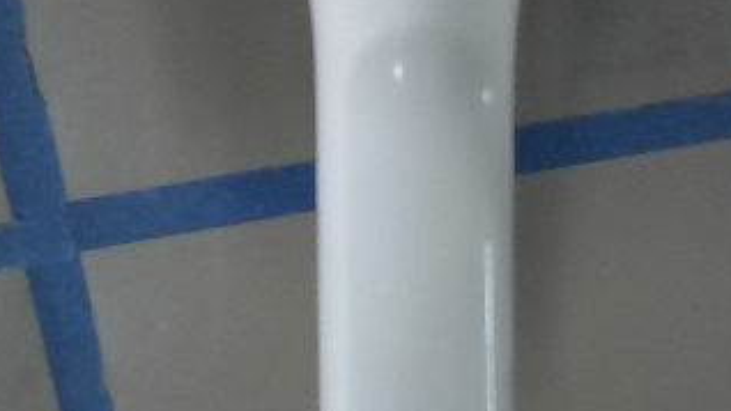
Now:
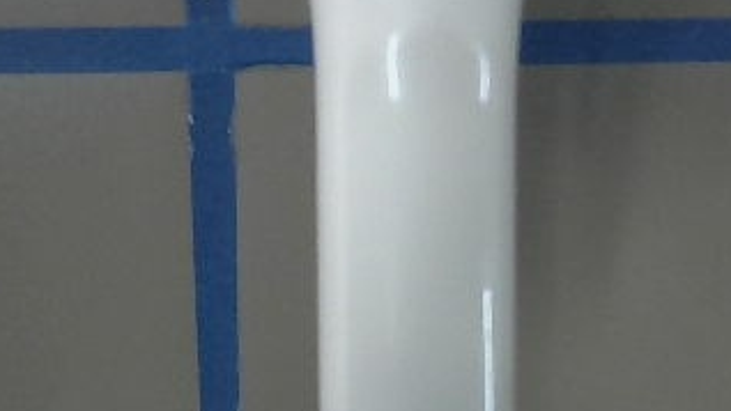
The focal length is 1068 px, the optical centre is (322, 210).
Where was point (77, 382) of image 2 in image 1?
out of view
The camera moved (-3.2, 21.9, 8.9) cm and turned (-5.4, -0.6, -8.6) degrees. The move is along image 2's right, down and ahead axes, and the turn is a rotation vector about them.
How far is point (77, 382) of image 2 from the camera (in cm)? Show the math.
Same point in image 1: out of view, so can't triangulate
Depth ~ 25.6 cm
